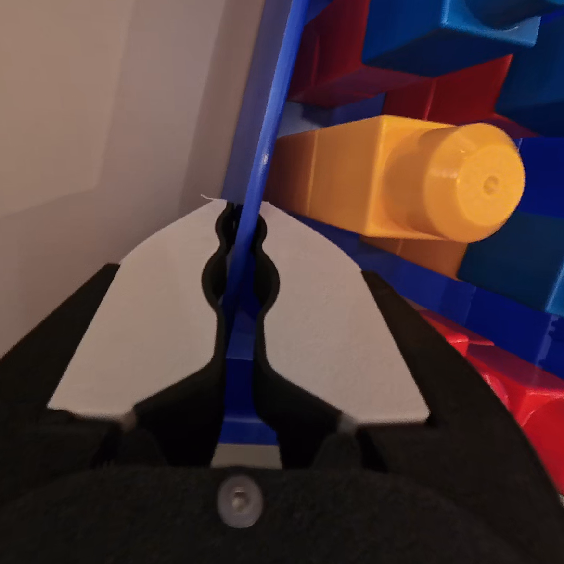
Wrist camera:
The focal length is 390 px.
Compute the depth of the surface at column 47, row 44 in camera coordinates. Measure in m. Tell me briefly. The camera sees the surface at column 47, row 44 at a depth of 0.152 metres.
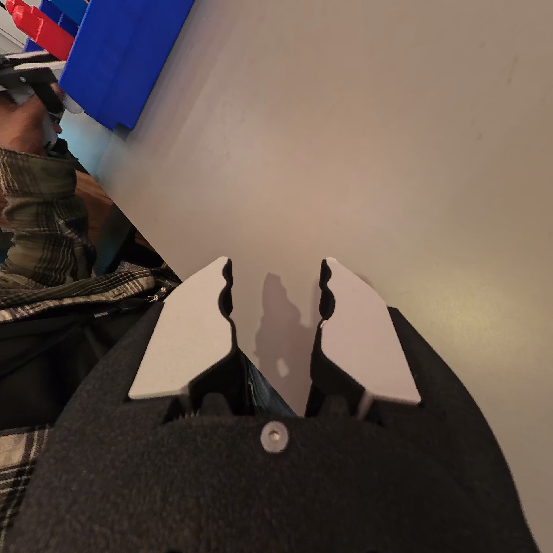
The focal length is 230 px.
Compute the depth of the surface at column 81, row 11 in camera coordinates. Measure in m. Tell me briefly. The camera sees the surface at column 81, row 11 at a depth of 0.334 metres.
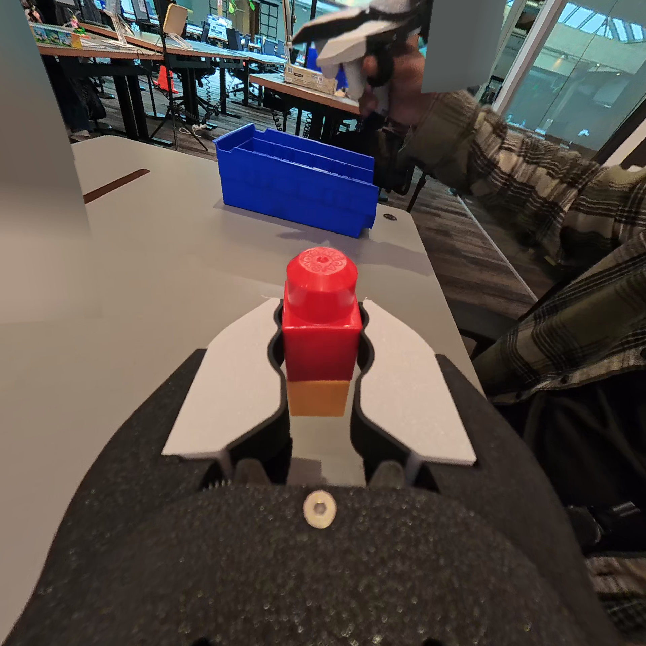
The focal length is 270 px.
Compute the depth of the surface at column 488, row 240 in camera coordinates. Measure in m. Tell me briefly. The camera sees the surface at column 488, row 240 at a depth of 2.883 metres.
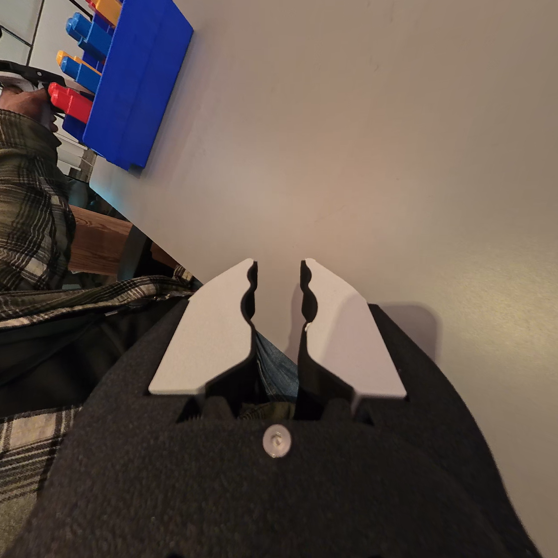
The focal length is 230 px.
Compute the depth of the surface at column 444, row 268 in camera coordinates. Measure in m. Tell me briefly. The camera sees the surface at column 444, row 268 at a depth of 0.161 metres.
